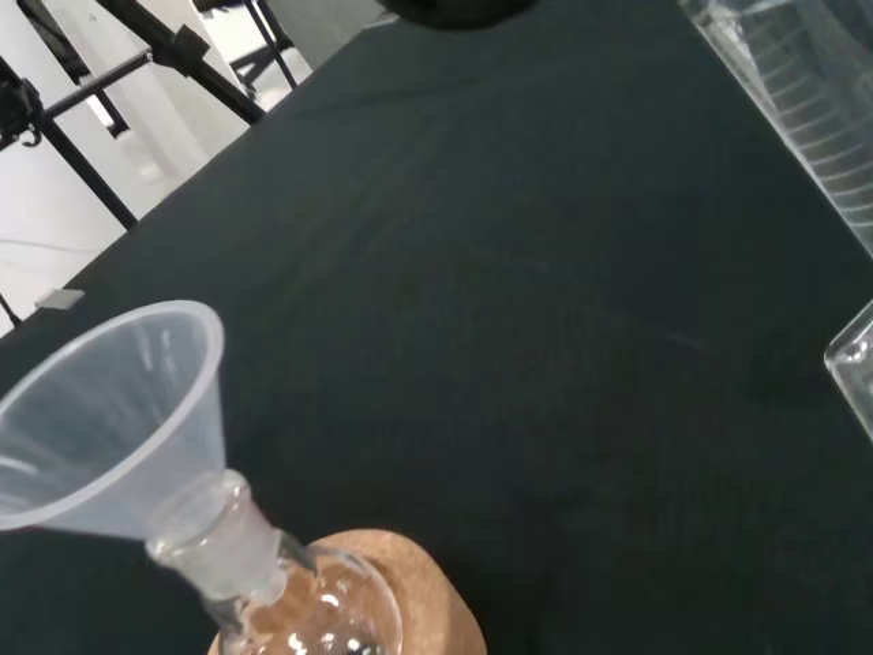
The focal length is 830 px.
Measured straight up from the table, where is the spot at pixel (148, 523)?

about 0.105 metres

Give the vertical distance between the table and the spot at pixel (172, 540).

about 0.096 metres

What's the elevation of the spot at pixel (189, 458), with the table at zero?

about 0.114 metres

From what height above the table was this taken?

about 0.209 metres

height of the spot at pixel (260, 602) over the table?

about 0.064 metres

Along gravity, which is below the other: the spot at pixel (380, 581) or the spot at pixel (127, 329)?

the spot at pixel (380, 581)

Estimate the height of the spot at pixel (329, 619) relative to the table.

about 0.046 metres

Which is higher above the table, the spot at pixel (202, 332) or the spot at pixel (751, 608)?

the spot at pixel (202, 332)

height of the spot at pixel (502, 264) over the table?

about 0.000 metres

